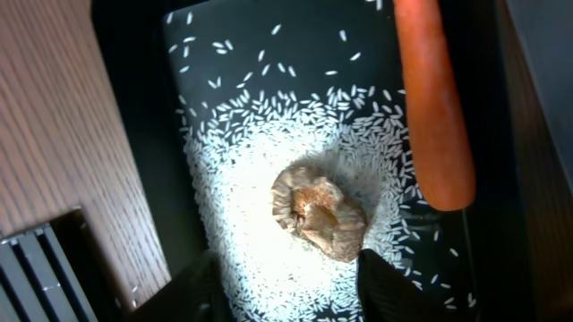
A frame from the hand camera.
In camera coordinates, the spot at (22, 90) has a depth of 7.6 inches.
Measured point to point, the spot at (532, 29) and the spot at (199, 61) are 7.7 inches apart.
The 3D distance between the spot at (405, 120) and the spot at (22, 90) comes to 9.8 inches.
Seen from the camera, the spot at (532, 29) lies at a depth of 6.6 inches.
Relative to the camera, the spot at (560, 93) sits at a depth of 6.7 inches.
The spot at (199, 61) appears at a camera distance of 7.0 inches.
